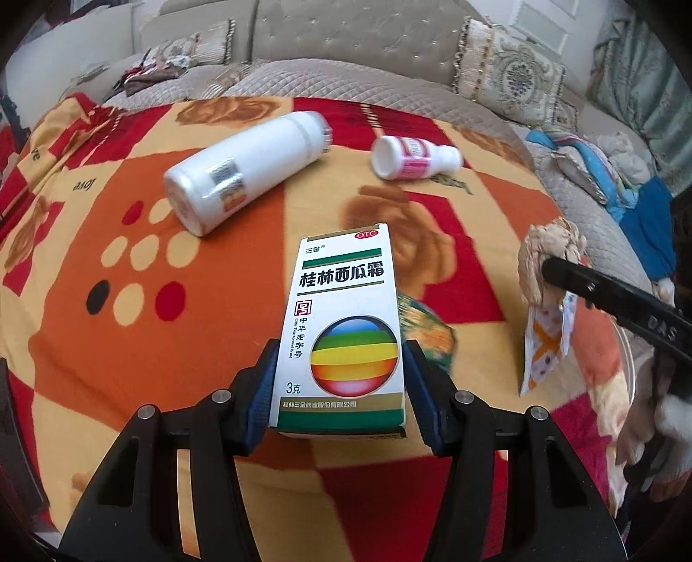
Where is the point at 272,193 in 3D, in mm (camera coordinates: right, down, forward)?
(-67, -85, 239)

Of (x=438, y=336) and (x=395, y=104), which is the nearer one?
(x=438, y=336)

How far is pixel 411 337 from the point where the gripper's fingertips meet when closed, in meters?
0.055

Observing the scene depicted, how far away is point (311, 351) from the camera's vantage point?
0.100m

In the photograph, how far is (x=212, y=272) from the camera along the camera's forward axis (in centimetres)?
18.5

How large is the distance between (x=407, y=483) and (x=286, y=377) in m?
0.109

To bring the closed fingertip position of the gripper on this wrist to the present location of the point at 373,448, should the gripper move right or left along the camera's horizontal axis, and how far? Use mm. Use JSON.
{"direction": "right", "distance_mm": 19}

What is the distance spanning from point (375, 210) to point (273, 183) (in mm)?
97

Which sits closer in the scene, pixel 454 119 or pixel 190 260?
pixel 190 260

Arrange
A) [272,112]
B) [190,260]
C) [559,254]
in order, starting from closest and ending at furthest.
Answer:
[559,254], [190,260], [272,112]

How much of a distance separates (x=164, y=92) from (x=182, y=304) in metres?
1.101

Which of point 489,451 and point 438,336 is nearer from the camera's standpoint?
point 489,451

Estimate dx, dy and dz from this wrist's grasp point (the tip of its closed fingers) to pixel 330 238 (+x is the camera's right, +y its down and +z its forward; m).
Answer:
(-0.006, -0.058, 0.011)

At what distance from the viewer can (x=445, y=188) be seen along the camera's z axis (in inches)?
11.28

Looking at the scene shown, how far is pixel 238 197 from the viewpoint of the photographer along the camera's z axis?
0.624 ft

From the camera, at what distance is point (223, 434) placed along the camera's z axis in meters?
0.062

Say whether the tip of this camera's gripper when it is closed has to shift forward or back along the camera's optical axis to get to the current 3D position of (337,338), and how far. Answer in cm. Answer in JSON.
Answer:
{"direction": "back", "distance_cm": 3.0}

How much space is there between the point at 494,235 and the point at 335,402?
0.848ft

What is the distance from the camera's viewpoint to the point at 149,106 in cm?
66.9

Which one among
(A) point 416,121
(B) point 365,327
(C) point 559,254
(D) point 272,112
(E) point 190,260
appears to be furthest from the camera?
(A) point 416,121

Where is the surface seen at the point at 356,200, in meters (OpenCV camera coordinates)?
(0.013, -0.079, 0.249)

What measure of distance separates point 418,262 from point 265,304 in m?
0.127

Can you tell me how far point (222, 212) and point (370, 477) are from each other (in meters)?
0.208

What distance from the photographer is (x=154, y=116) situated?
1.097 ft

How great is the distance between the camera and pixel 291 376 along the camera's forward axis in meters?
0.095

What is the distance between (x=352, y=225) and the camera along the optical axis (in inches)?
9.05

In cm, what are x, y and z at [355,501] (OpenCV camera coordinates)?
(0.7, 12.7, 11.6)
